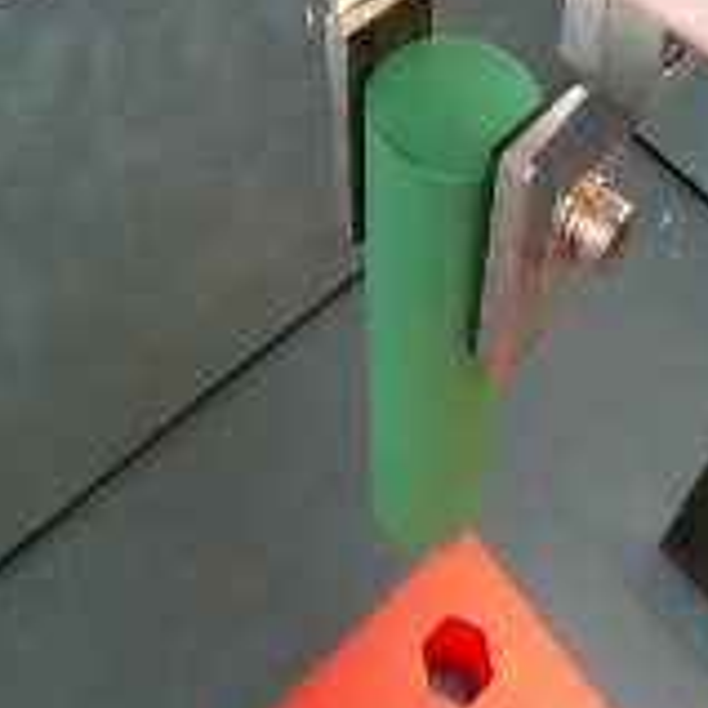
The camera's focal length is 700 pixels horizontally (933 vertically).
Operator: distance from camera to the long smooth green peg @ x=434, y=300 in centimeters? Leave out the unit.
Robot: 13.9
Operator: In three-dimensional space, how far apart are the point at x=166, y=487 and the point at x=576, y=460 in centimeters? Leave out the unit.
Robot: 26.2
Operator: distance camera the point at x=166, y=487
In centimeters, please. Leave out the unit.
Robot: 43.5
